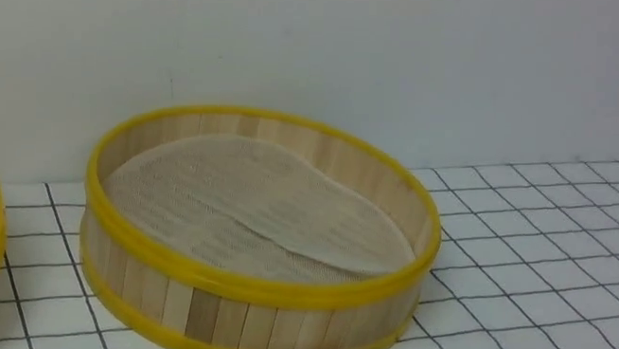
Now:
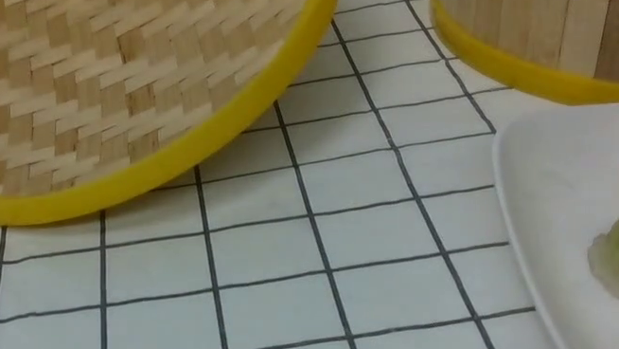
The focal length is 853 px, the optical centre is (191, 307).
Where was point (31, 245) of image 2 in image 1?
out of view
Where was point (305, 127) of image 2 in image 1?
out of view
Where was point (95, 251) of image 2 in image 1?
out of view
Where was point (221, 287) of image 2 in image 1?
out of view
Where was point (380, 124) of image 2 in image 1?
out of view
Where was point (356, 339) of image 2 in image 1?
out of view
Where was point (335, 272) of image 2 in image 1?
out of view
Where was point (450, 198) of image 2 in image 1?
out of view
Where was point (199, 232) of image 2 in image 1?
out of view
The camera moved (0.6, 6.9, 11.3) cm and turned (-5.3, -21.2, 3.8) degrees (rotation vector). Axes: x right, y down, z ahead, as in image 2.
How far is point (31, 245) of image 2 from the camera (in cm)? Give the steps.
Match in image 1: out of view, so can't triangulate
Depth: about 39.3 cm
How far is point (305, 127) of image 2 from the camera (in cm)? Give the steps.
Match in image 1: out of view, so can't triangulate
Depth: about 43.5 cm
